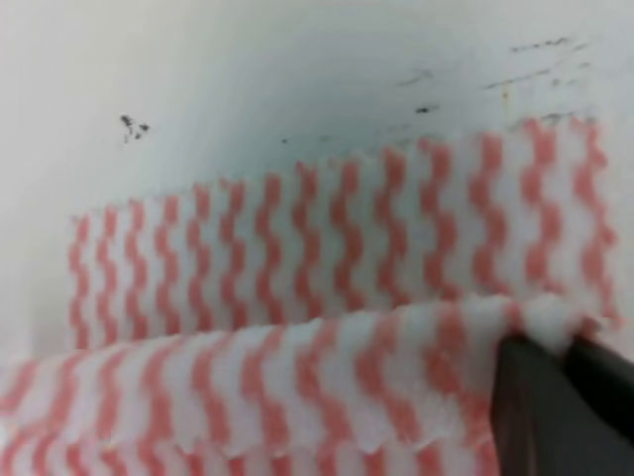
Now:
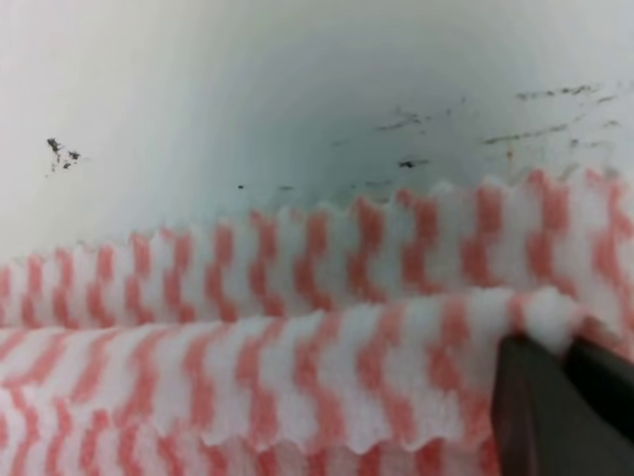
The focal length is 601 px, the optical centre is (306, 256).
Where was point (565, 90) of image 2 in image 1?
[548, 42]
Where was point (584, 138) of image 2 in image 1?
[564, 77]
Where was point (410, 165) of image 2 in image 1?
[425, 110]
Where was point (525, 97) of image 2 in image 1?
[517, 50]
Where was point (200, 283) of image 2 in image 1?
[251, 220]
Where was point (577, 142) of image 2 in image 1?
[558, 81]
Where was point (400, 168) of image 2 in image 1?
[417, 113]
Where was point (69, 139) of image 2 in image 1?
[139, 114]
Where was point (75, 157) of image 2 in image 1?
[145, 128]
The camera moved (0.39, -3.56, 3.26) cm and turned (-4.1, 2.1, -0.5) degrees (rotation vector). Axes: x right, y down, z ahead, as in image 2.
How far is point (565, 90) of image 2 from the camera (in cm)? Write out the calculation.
In image 1: (548, 42)
Lens distortion: small
Without the rotation = (548, 42) rotated by (4.1, -2.1, 0.5) degrees = (531, -2)
Shift in y = -2 - 90 = -92 px
Pixels from centre = -2 - 256 = -258 px
Depth = (focal length * move down - pixels from centre * move ahead) / shift = (601 * (-3.56) - (-258) * 3.26) / (-92) = (-2139.56 - (-841.08)) / (-92) = -1298.48 / (-92) = 14.1 cm
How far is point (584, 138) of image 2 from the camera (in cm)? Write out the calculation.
In image 1: (564, 77)
Lens distortion: small
Without the rotation = (564, 77) rotated by (4.1, -2.1, 0.5) degrees = (546, 34)
Shift in y = 34 - 138 = -104 px
Pixels from centre = 34 - 256 = -222 px
Depth = (focal length * move down - pixels from centre * move ahead) / shift = (601 * (-3.56) - (-222) * 3.26) / (-104) = (-2139.56 - (-723.72)) / (-104) = -1415.84 / (-104) = 13.6 cm
